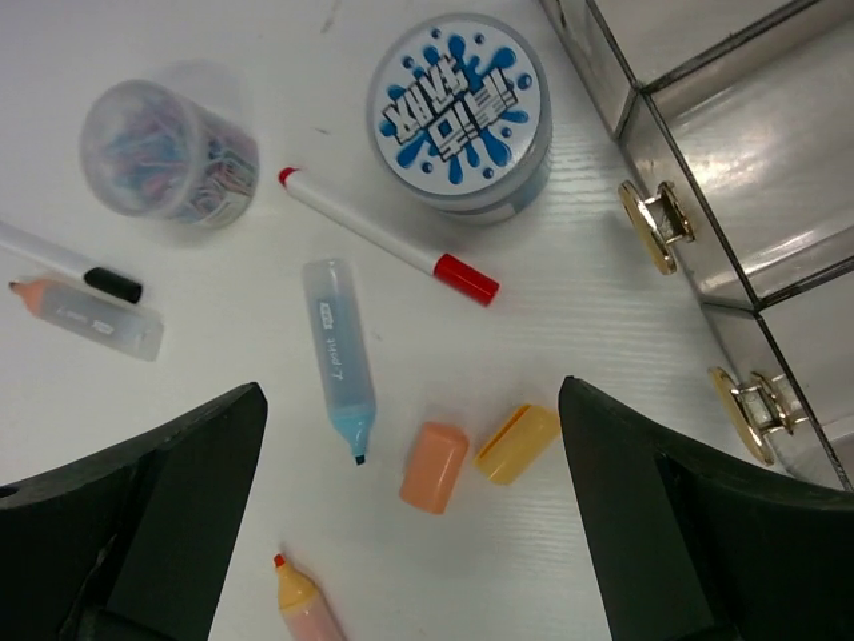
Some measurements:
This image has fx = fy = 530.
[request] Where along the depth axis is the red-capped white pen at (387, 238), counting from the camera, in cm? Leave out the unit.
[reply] 25.5
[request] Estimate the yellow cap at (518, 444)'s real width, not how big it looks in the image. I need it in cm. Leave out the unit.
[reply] 2.0
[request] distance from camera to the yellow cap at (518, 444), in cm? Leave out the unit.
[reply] 23.4
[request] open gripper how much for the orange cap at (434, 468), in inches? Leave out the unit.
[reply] 1.0
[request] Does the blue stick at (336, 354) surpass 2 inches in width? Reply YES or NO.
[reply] NO
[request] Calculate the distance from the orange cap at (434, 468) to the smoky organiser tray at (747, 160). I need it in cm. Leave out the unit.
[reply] 19.1
